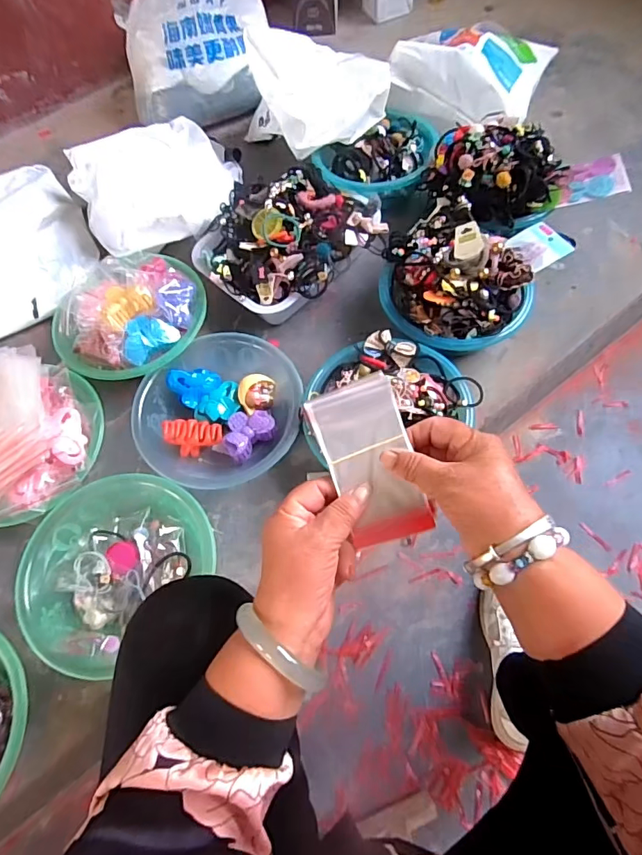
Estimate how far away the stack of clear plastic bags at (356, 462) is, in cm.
35.3
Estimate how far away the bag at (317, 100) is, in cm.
85.8
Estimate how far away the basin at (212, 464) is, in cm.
70.5
